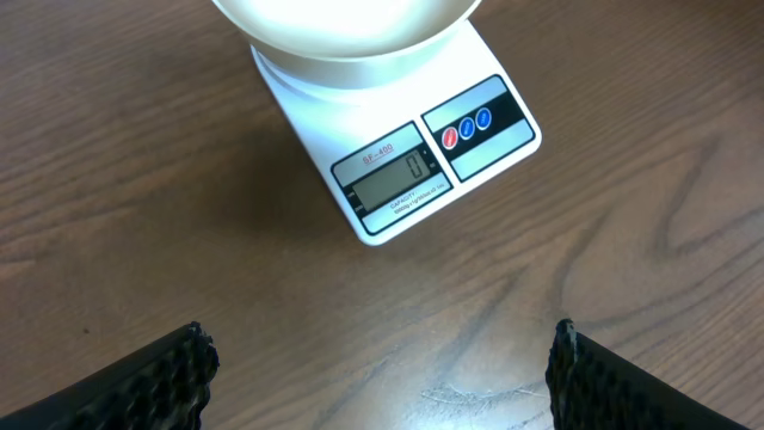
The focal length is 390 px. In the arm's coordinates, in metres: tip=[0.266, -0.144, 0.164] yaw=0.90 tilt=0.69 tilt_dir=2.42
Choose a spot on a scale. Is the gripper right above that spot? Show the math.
Scale: at (406, 169)
Going straight down, the gripper lands at: (372, 324)
Offset right in the image ≈ 0.021 m
Offset up in the image ≈ 0.104 m
Image right, in the arm's axes = (cos(yaw), sin(yaw)) = (cos(0.90), sin(0.90)) = (0.622, 0.783)
Image up, in the arm's axes = (-sin(yaw), cos(yaw)) = (-0.783, 0.622)
Move = offset right × image right + offset up × image up = 0.021 × (0.622, 0.783) + 0.104 × (-0.783, 0.622) = (-0.068, 0.081) m
Target = tip + move = (0.266, -0.144) + (-0.068, 0.081) = (0.198, -0.063) m
Length of the move = √((-0.068)² + 0.081²) = 0.106 m
Lined up (within 0.02 m)? 0.106 ≥ 0.02, so no
